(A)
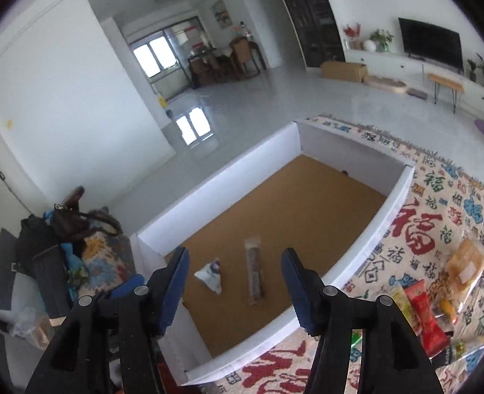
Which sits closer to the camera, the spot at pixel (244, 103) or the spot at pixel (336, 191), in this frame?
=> For the spot at pixel (244, 103) versus the spot at pixel (336, 191), closer to the camera is the spot at pixel (336, 191).
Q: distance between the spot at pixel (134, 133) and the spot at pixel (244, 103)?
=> From the spot at pixel (134, 133) to the spot at pixel (244, 103) it is 150 cm.
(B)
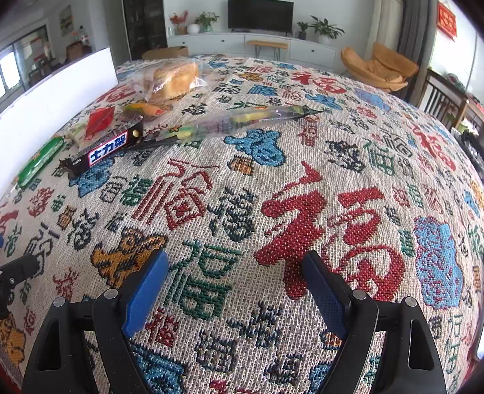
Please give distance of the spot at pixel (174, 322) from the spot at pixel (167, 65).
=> Measured in 3D, the distance from the spot at pixel (174, 322) to the spot at pixel (167, 65) is 29 cm.
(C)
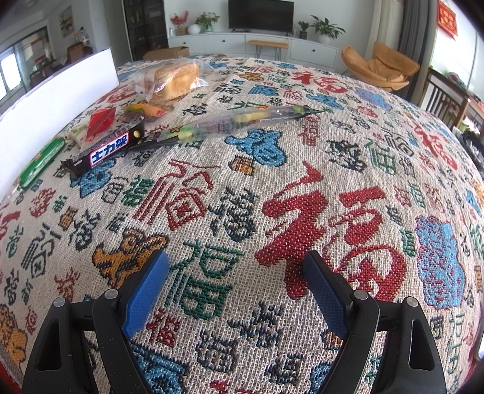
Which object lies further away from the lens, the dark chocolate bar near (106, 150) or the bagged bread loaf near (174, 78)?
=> Between the dark chocolate bar near (106, 150) and the bagged bread loaf near (174, 78), the greater distance from the camera belongs to the bagged bread loaf.
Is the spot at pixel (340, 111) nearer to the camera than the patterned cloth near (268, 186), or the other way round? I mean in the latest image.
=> Between the spot at pixel (340, 111) and the patterned cloth near (268, 186), the nearer to the camera turns out to be the patterned cloth near (268, 186).
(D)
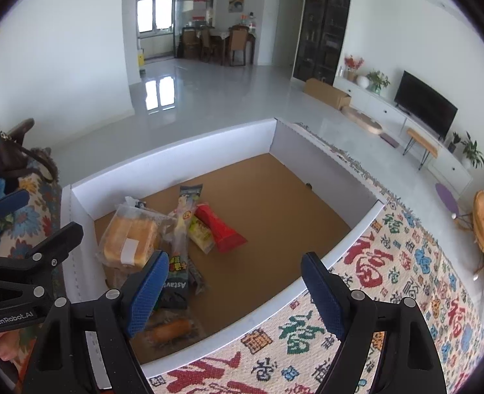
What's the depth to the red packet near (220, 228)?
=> In camera coordinates, the red packet near (220, 228) has a depth of 29 cm.
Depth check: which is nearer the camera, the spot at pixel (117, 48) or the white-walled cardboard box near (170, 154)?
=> Checking the spot at pixel (117, 48) against the white-walled cardboard box near (170, 154), the one with less depth is the white-walled cardboard box near (170, 154).
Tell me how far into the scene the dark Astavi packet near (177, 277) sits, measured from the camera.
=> From the lens, the dark Astavi packet near (177, 277) is about 23 cm away.
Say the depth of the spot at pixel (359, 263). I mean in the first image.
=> The z-distance from the camera to the spot at pixel (359, 263) is 25 cm.
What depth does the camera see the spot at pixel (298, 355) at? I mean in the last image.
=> The camera sees the spot at pixel (298, 355) at a depth of 21 cm.
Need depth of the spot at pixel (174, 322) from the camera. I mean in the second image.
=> The spot at pixel (174, 322) has a depth from the camera of 9 cm.
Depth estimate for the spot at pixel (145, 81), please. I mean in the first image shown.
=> The spot at pixel (145, 81) appears at a camera distance of 256 cm.
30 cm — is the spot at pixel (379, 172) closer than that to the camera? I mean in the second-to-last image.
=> Yes.
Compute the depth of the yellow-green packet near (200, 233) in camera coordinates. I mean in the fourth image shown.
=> As far as I can tell, the yellow-green packet near (200, 233) is 31 cm from the camera.
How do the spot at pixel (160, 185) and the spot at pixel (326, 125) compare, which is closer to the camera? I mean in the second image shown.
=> Between the spot at pixel (160, 185) and the spot at pixel (326, 125), the one closer to the camera is the spot at pixel (160, 185).
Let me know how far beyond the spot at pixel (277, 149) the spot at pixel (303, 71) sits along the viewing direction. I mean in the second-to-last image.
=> The offset in depth of the spot at pixel (303, 71) relative to the spot at pixel (277, 149) is 19 cm.
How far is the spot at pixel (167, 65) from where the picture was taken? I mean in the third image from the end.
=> The picture puts the spot at pixel (167, 65) at a depth of 22 cm.
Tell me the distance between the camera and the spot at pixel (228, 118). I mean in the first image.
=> The picture puts the spot at pixel (228, 118) at a depth of 232 cm.
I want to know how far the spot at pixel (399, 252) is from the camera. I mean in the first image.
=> The distance from the camera to the spot at pixel (399, 252) is 26 cm.
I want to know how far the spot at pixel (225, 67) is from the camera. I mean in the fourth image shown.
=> Relative to the camera, the spot at pixel (225, 67) sits at a depth of 322 cm.
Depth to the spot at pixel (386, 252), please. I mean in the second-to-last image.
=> The distance between the lens and the spot at pixel (386, 252) is 12 cm.
